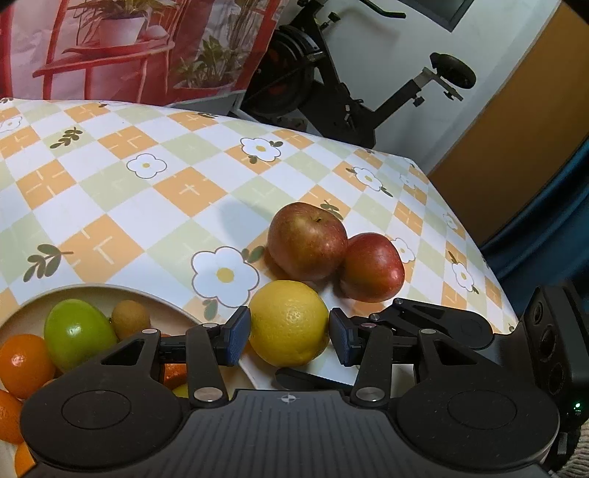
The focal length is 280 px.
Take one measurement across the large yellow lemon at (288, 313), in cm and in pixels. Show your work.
Actual span ≈ 5.1 cm
Edge pixels: (288, 280), (289, 366)
Span in pixels = √((289 - 288)² + (366 - 280)²) = 86 px
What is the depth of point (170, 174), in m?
0.257
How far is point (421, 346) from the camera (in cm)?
8.1
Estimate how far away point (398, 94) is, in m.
0.939
